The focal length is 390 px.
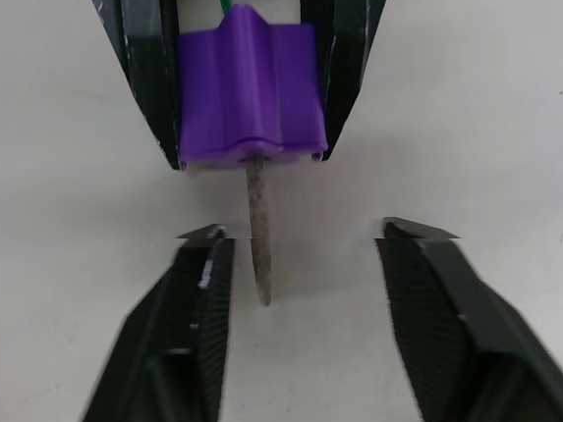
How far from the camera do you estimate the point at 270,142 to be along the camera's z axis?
7.6cm

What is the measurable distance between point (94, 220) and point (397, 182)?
82 millimetres

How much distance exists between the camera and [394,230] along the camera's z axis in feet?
0.302

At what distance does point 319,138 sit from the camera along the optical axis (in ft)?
0.257

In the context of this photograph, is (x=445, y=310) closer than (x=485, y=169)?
Yes

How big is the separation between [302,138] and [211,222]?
36 mm

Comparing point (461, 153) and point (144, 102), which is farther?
point (461, 153)

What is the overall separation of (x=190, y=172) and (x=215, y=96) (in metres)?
0.027

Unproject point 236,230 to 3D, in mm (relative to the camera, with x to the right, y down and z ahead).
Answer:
(-12, 5, 100)

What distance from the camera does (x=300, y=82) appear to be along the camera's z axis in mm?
78

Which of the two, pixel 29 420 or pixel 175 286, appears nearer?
pixel 175 286

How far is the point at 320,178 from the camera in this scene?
0.338 feet

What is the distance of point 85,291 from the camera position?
3.84 inches

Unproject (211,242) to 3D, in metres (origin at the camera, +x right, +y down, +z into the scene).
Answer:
(-0.015, 0.007, 0.082)

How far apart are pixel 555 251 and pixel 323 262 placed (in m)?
0.071

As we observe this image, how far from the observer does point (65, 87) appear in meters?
0.097

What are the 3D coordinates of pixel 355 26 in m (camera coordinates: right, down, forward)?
(0.014, -0.036, 0.074)

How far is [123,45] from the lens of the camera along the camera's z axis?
0.233ft

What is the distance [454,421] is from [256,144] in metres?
0.060

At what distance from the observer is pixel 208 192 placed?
0.331 ft
